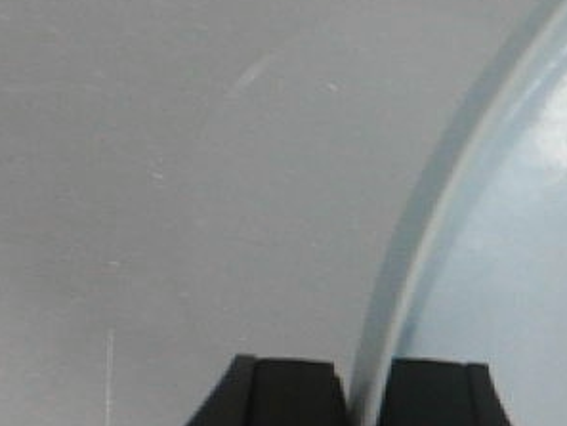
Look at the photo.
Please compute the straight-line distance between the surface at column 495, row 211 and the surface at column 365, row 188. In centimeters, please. approximately 11.7 centimeters
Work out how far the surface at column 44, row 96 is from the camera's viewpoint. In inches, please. approximately 9.2 inches
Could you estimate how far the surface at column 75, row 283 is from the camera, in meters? approximately 0.237 meters
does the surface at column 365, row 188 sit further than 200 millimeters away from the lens yep
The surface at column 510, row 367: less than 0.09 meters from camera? nope
